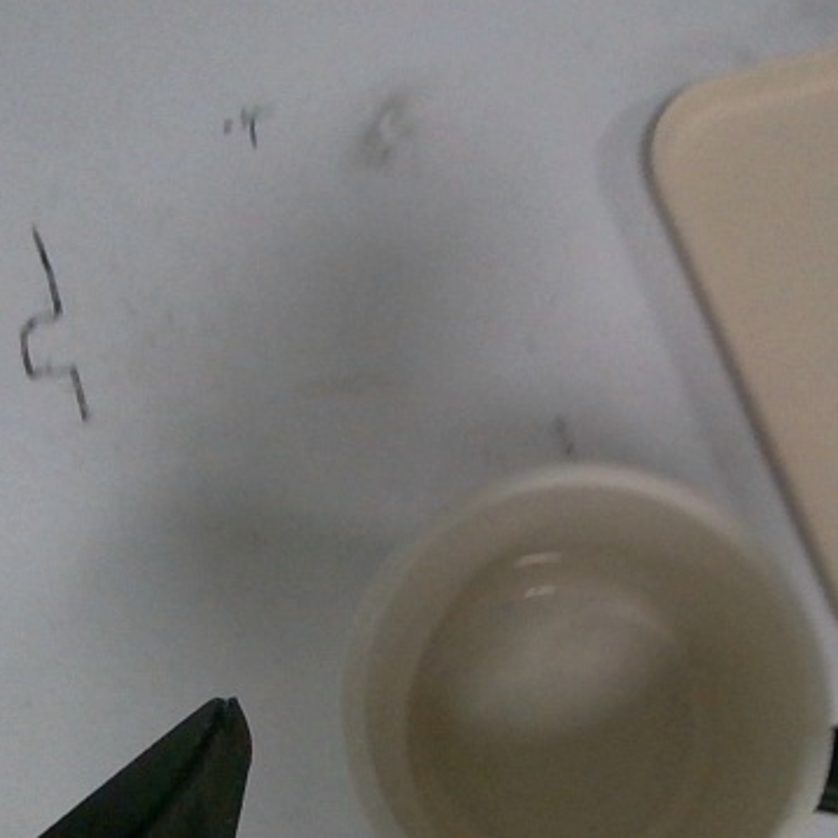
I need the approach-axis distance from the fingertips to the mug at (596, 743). 11.4 centimeters
